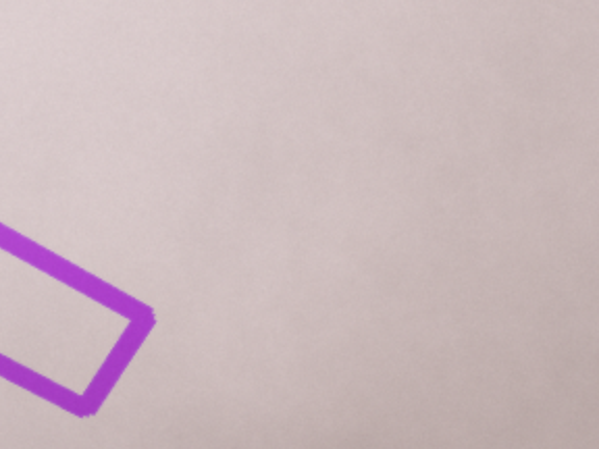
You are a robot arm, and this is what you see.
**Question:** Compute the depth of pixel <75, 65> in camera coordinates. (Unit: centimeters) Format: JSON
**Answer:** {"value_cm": 12}

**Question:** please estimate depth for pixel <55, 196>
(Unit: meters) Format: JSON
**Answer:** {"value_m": 0.13}

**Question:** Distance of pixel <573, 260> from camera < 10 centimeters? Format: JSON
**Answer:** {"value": false}

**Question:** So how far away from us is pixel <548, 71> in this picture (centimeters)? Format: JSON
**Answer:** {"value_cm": 14}

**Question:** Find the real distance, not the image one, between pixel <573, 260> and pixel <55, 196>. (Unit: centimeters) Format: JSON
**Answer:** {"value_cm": 9}

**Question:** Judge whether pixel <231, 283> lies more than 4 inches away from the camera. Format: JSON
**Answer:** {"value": true}

